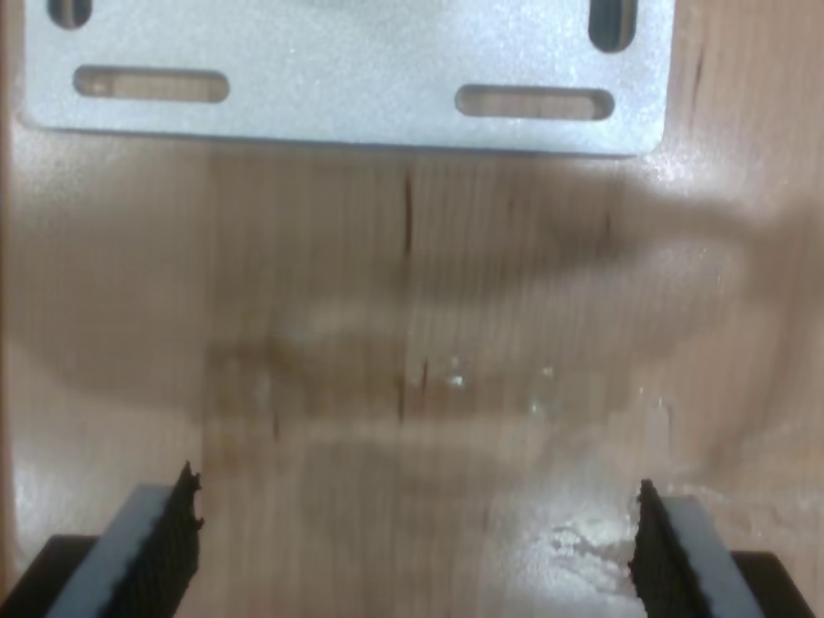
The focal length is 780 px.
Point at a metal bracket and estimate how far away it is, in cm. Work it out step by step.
Position in the image: (349, 76)
Opposite edges: (25, 78), (667, 78)
Span in pixels = 667 - 25 = 642 px
Physical span ≈ 12.2 cm
Depth = focal length * physical span / span in pixels = 780 * 12.2 / 642 = 14.8 cm
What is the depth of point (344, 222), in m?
0.158
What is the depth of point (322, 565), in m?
0.171
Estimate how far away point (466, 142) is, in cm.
15.2
